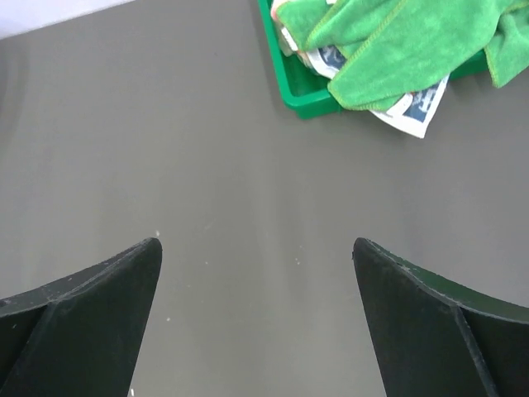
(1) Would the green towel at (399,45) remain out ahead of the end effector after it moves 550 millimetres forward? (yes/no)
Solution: no
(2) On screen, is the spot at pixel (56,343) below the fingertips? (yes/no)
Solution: Yes.
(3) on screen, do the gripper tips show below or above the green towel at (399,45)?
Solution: In the picture, the gripper tips are below the green towel at (399,45).
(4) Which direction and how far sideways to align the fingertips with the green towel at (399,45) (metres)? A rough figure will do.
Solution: Measured sideways from the fingers, the position of the green towel at (399,45) is 0.14 metres right.
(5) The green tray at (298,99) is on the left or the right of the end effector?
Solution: The side of the gripper that the green tray at (298,99) is on is the right.
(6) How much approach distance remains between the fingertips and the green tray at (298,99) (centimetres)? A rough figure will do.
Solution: The remaining forward travel before the fingers are even with the green tray at (298,99) is 24 centimetres.
